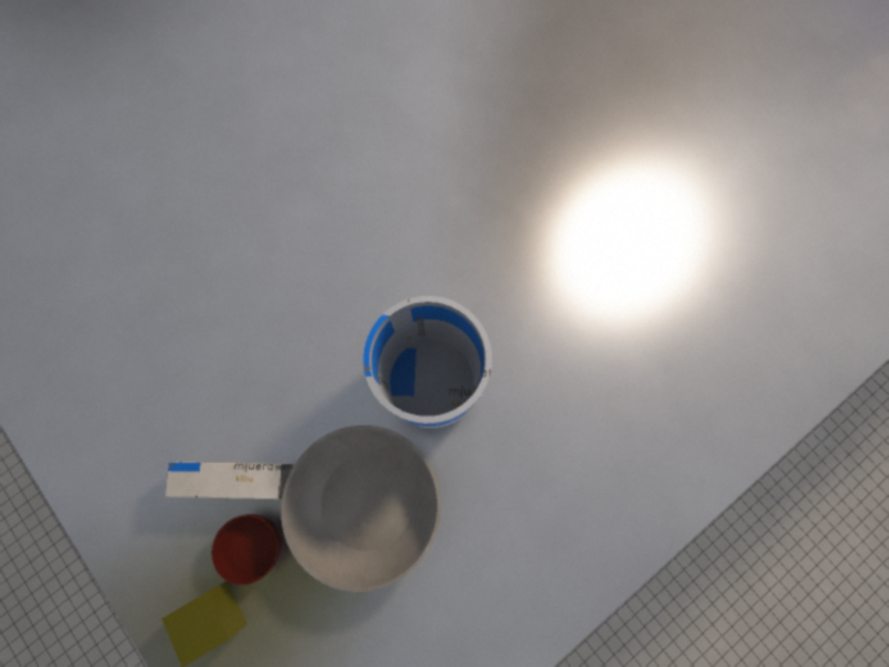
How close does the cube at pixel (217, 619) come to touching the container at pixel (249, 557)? 0.006m.
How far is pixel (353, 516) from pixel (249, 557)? 0.082m.
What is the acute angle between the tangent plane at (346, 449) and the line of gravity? 48 deg.
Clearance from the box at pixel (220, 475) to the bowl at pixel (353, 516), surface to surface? 0.003m.
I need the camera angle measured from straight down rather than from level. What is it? 13 deg.
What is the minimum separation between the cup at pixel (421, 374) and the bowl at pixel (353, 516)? 0.010m.
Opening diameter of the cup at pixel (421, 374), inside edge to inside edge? 0.072m.
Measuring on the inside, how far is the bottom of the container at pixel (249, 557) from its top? 0.015m.
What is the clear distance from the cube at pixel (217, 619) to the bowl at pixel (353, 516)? 0.061m.
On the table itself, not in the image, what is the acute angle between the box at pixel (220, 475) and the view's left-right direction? 1 deg.
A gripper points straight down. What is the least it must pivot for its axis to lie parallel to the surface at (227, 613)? 1 deg.
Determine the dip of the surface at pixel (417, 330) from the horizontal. 88 deg.
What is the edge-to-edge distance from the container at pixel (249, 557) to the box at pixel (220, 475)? 0.012m.
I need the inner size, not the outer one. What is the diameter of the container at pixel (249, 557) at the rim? 0.046m.
